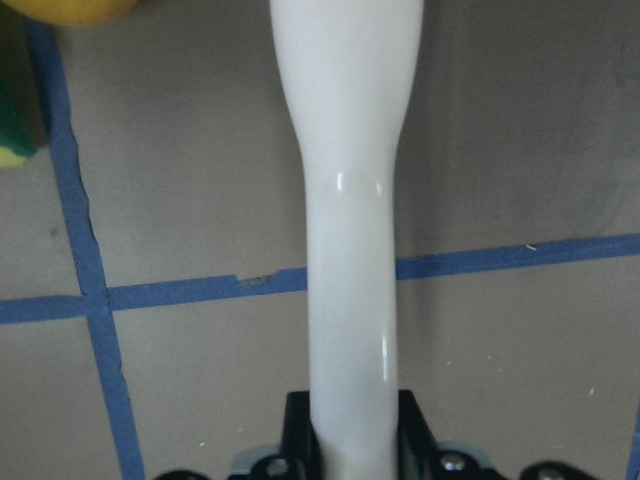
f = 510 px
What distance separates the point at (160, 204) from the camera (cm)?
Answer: 18.8cm.
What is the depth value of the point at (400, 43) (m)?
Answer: 0.124m.
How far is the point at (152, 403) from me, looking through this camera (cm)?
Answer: 21.3cm.
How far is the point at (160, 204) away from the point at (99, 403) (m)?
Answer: 0.091m.
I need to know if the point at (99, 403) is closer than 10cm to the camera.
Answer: Nope.
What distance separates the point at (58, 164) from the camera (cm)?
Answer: 17.8cm.
